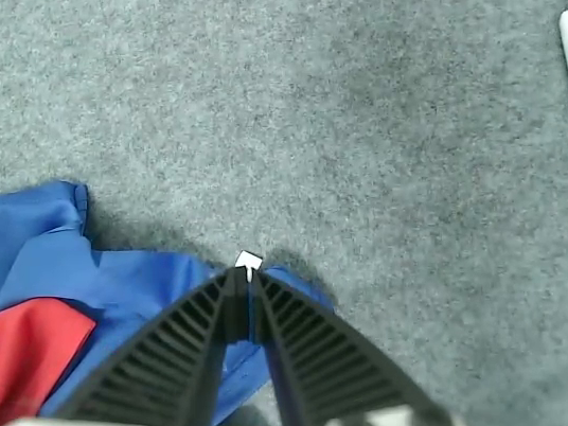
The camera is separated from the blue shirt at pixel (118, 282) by 11 in.
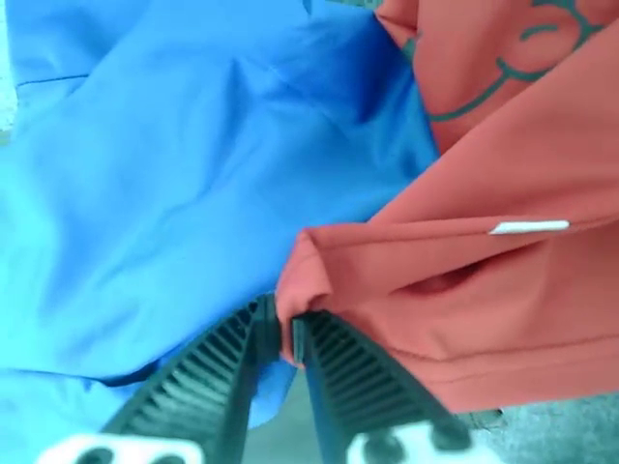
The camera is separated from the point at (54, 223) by 6 in.
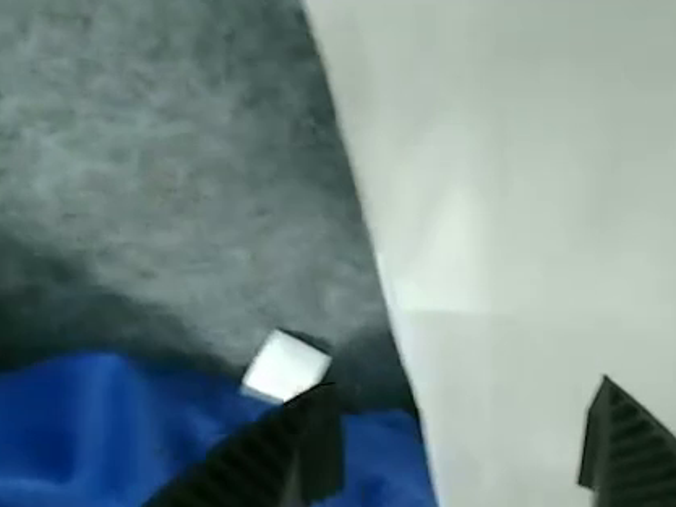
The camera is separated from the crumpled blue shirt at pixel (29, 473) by 6 in.
